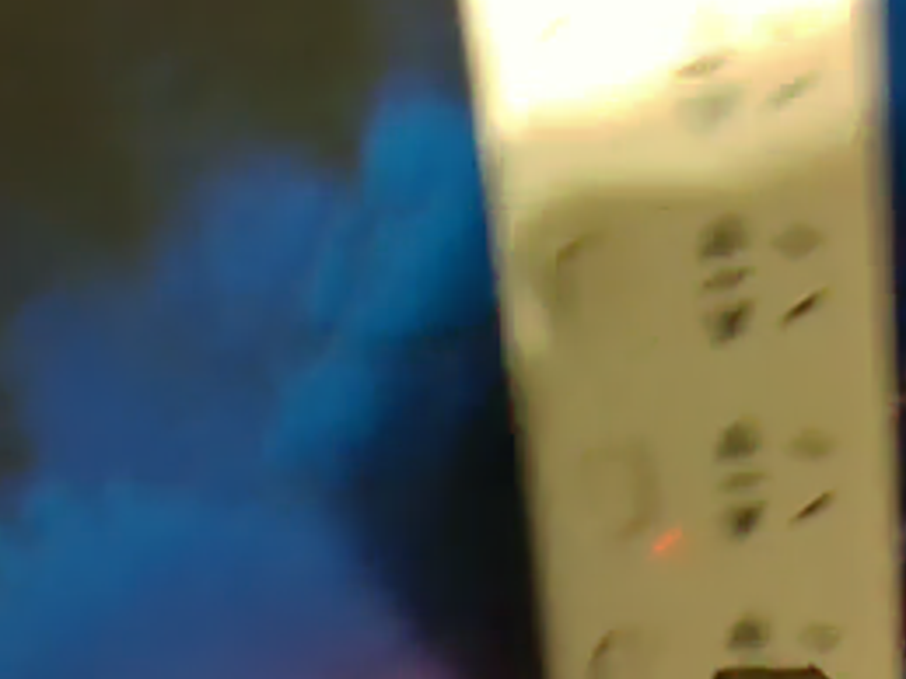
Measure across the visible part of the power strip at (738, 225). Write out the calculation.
Real span ≈ 7.4 cm
Opposite edges: (495, 236), (887, 219)
Apparent span = √((887 - 495)² + (236 - 219)²) = 392 px
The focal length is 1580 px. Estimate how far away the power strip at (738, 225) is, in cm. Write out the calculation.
Distance = focal length · real span / apparent span = 1580 · 7.4 / 392 = 29.8 cm
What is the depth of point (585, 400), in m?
0.307
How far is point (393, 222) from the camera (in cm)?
32.6
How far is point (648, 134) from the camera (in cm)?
29.3
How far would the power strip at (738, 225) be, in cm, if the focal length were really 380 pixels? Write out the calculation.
Distance = focal length · real span / apparent span = 380 · 7.4 / 392 = 7.2 cm
